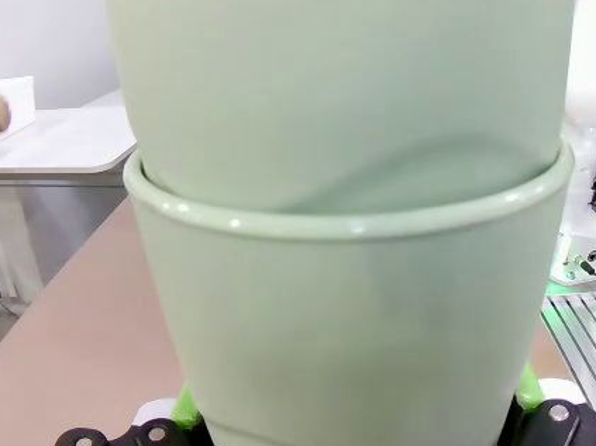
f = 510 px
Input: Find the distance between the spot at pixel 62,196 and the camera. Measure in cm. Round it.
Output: The spot at pixel 62,196 sits about 223 centimeters away.
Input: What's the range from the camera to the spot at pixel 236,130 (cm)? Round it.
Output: The depth is 6 centimeters.
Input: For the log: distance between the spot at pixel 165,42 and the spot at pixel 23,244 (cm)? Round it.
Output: Just about 223 centimeters.
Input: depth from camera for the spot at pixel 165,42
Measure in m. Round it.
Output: The spot at pixel 165,42 sits about 0.06 meters away.
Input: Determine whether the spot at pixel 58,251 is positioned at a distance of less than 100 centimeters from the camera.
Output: Nope.
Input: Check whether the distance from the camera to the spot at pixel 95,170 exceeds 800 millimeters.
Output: Yep.
